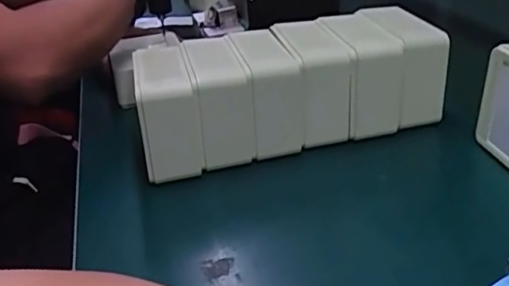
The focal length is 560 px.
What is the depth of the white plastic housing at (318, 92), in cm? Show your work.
Opposite edges: (304, 21), (339, 142)
True span ~ 14.0 cm
Span in the image = sqrt((339 - 304)**2 + (142 - 21)**2) = 126 px
Depth = focal length * true span / span in the image = 560 * 14.0 / 126 = 62.2 cm
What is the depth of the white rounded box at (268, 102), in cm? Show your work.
Opposite edges: (259, 30), (287, 154)
True span ~ 14.0 cm
Span in the image = sqrt((287 - 259)**2 + (154 - 30)**2) = 127 px
Depth = focal length * true span / span in the image = 560 * 14.0 / 127 = 61.7 cm
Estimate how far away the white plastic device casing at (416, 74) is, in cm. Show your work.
Opposite edges: (394, 6), (439, 121)
True span ~ 14.0 cm
Span in the image = sqrt((439 - 394)**2 + (121 - 6)**2) = 123 px
Depth = focal length * true span / span in the image = 560 * 14.0 / 123 = 63.7 cm
